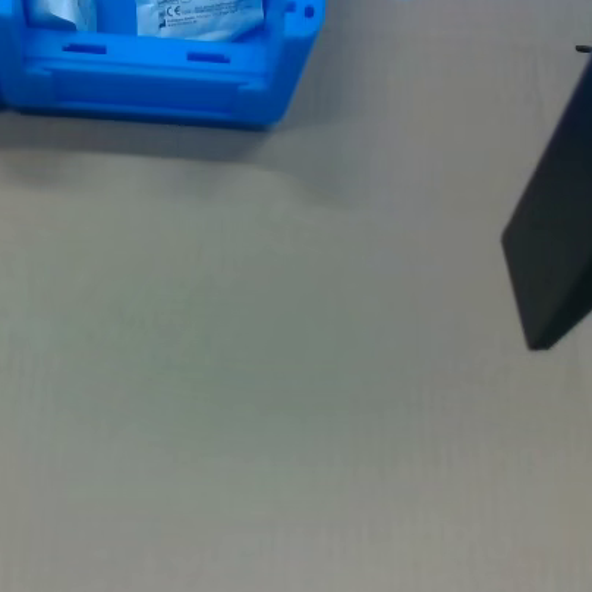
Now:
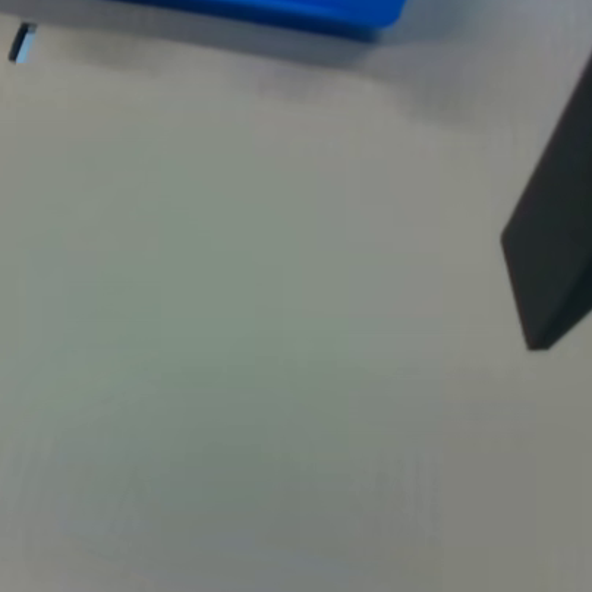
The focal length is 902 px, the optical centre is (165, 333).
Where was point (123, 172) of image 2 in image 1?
[66, 290]
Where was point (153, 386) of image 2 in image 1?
[120, 490]
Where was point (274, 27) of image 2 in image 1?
[178, 124]
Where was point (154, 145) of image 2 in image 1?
[89, 260]
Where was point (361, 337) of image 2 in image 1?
[284, 419]
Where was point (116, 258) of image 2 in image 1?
[72, 375]
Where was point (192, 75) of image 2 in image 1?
[113, 184]
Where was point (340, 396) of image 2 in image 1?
[273, 475]
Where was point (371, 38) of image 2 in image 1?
[263, 126]
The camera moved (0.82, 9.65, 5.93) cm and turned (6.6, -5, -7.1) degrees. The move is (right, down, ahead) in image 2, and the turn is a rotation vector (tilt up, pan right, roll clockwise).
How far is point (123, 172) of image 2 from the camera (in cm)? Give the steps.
Match in image 1: (66, 290)
Lens distortion: small
Corrected for the turn = (66, 290) rotated by (-6.6, 5, 7.1) degrees = (145, 387)
Disparity in y = 387 − 172 = 215 px
Pixels from centre = 387 − 333 = 54 px
Depth = (focal length × move down − pixels from centre × move ahead) ÷ disparity = (902 × 9.65 − 54 × 5.93) ÷ 215 = (8704.3 − 320.22) ÷ 215 = 8384.08 ÷ 215 = 39.0 cm
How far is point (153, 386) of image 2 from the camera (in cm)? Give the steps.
Match in image 1: (120, 490)
Lens distortion: small
Corrected for the turn = (120, 490) rotated by (-6.6, 5, 7.1) degrees = (172, 597)
Disparity in y = 597 − 386 = 211 px
Pixels from centre = 597 − 333 = 264 px
Depth = (focal length × move down − pixels from centre × move ahead) ÷ disparity = (902 × 9.65 − 264 × 5.93) ÷ 211 = (8704.3 − 1565.52) ÷ 211 = 7138.78 ÷ 211 = 33.8 cm
